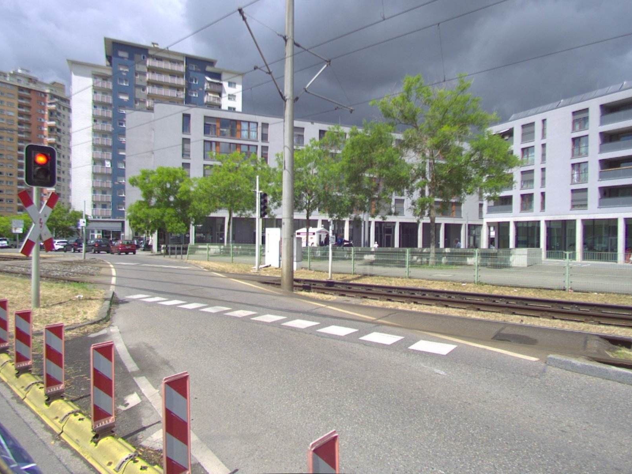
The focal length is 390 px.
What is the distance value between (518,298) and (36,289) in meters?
13.7

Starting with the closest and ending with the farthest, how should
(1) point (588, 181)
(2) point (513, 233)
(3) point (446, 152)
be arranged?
(3) point (446, 152) → (1) point (588, 181) → (2) point (513, 233)

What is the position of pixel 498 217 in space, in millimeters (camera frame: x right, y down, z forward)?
(23765, -2486, 51750)

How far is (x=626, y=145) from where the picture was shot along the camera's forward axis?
3964cm

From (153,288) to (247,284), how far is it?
2.85m

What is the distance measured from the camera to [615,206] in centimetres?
4028

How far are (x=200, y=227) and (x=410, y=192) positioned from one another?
26.9m

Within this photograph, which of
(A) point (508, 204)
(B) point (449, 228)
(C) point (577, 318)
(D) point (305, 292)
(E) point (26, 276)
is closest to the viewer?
(C) point (577, 318)

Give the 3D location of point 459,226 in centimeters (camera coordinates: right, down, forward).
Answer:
(2310, -169, 6368)

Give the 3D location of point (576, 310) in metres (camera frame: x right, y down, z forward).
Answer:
(5.89, 1.62, 9.03)

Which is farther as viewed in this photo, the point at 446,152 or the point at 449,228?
the point at 449,228

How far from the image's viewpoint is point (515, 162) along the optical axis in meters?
16.5

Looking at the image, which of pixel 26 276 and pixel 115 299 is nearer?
pixel 115 299

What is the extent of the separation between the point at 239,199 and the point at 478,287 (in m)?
19.6

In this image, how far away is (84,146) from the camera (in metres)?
77.5

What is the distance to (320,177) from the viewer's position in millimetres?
22686

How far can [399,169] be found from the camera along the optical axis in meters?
17.0

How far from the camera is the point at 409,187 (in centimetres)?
2177

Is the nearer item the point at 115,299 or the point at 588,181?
the point at 115,299

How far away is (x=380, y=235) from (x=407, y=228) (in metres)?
12.3

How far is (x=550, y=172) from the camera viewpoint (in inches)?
1808

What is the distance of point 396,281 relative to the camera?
1454 centimetres

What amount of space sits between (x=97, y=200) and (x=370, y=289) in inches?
3126
